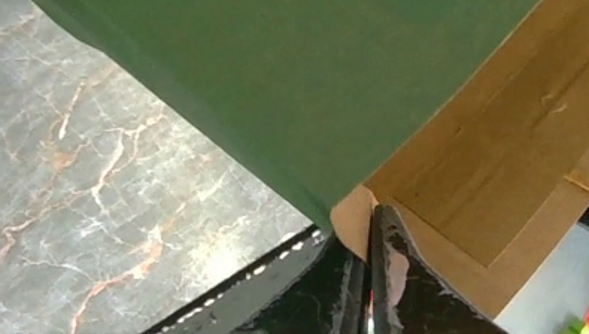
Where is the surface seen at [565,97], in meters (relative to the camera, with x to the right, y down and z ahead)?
(0.098, -0.025, 0.222)

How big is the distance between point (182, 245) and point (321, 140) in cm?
34.9

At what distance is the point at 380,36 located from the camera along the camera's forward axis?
0.314ft

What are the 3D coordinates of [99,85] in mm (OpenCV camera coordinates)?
(-104, -44, 363)

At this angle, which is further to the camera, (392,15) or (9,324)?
(9,324)

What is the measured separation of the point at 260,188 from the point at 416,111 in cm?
35.6

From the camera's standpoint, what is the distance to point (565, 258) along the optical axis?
720mm

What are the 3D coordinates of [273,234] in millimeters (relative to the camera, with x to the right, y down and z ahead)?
(-13, 48, 470)

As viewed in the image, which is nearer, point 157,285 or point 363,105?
point 363,105

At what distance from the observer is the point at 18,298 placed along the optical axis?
38.5 centimetres

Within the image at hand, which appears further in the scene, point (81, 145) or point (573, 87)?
point (81, 145)

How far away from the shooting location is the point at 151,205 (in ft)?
1.338

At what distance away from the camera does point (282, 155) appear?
96 millimetres

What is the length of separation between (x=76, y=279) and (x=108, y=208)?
47 mm

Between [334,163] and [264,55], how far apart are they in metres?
0.020

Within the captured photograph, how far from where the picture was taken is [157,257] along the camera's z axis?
0.424 m

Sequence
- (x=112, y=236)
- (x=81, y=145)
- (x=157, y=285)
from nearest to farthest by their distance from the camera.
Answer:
(x=81, y=145), (x=112, y=236), (x=157, y=285)

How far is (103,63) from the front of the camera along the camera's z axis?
0.359 metres

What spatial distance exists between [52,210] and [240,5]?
1.007ft

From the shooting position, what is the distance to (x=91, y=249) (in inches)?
15.68

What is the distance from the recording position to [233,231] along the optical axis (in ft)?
1.473

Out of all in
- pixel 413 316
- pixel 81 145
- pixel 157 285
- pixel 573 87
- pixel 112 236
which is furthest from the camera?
pixel 157 285

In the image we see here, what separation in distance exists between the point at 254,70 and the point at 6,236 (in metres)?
0.311
